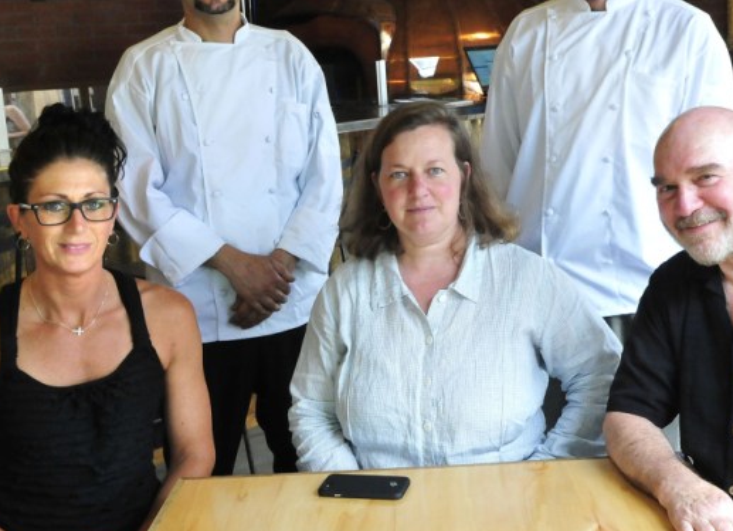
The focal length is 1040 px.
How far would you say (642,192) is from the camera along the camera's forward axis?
2375 mm

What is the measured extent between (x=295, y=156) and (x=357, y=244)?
0.68m

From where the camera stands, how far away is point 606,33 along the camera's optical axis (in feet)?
7.91

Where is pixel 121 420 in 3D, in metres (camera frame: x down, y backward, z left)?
(0.27, -1.83, 0.42)

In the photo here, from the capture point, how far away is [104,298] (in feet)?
6.21

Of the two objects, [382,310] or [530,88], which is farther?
[530,88]

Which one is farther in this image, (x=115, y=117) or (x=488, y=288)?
(x=115, y=117)

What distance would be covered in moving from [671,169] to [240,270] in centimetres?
121

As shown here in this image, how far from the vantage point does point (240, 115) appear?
2590 millimetres

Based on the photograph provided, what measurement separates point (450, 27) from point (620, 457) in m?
5.49

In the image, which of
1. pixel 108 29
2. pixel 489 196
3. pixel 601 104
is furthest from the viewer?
pixel 108 29

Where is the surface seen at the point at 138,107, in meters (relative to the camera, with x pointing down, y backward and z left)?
(-0.39, -2.58, 0.56)

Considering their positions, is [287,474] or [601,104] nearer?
[287,474]

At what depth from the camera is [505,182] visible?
261cm

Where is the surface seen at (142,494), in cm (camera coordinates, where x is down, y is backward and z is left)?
(40, -188, 39)

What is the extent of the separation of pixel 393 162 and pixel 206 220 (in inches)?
30.3

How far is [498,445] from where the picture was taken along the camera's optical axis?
1817 millimetres

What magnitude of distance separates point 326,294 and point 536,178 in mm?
755

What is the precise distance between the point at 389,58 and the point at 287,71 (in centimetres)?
416

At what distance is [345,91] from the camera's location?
640 centimetres

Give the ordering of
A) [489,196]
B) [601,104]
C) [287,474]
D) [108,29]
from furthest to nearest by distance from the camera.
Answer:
[108,29] > [601,104] > [489,196] > [287,474]

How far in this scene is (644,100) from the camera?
2.34 metres

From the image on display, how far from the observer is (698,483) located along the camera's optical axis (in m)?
1.44
